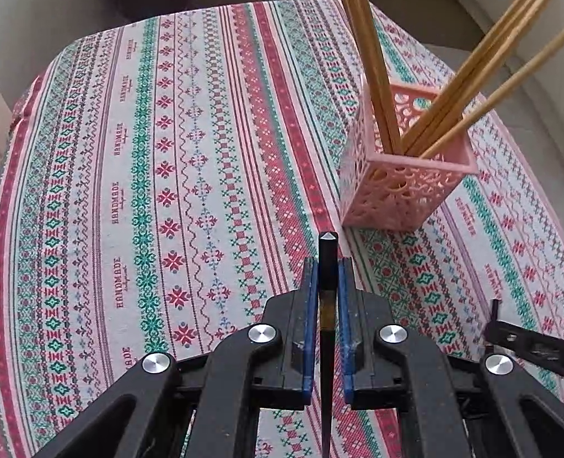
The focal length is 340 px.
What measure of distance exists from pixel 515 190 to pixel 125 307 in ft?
1.275

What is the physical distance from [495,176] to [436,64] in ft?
0.641

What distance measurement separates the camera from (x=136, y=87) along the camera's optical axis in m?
0.325

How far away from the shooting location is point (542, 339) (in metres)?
0.133

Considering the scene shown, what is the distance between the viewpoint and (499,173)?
31.1cm

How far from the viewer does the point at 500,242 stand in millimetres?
278

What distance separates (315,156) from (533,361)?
243 mm

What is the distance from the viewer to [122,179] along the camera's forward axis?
0.281 m

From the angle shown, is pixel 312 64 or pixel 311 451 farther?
pixel 312 64

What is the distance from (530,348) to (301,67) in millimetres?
343

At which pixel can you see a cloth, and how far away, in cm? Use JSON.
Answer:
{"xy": [198, 133], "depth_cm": 30.7}

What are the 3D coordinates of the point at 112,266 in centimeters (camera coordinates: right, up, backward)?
(-13.7, -3.3, -25.0)

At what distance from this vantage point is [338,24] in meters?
0.382

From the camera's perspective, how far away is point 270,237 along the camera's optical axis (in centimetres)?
27.0

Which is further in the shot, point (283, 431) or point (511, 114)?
point (511, 114)

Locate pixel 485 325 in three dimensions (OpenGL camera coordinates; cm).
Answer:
(16.8, -8.8, -24.5)

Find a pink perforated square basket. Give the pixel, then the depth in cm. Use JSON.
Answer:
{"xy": [401, 183], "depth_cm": 20.8}

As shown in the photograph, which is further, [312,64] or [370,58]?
[312,64]

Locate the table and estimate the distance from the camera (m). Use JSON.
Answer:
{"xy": [82, 210], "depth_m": 0.266}

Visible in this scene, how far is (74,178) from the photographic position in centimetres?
27.9
